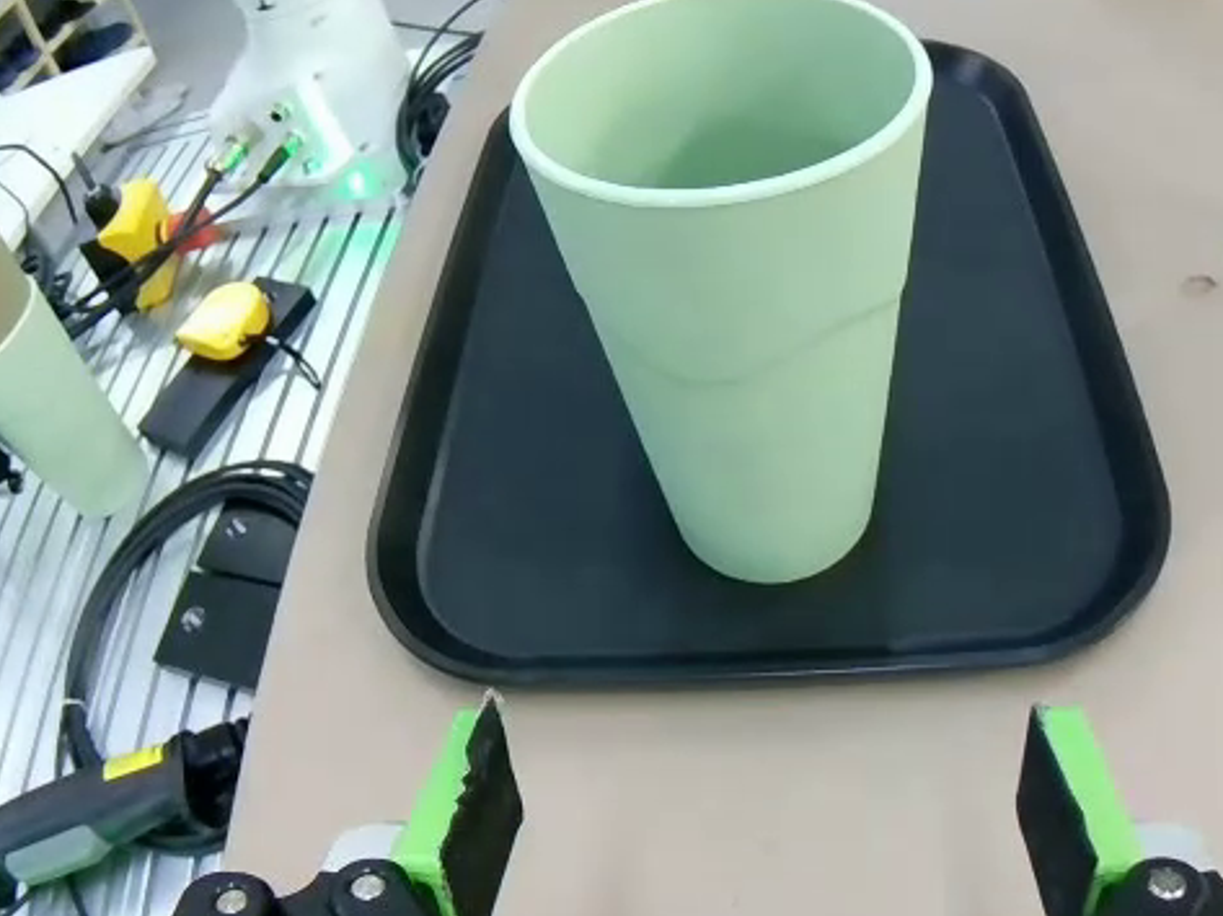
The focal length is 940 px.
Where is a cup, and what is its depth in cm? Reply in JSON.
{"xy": [745, 260], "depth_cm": 16.9}
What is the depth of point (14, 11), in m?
2.140
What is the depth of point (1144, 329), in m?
0.340
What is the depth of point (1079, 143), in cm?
41.1
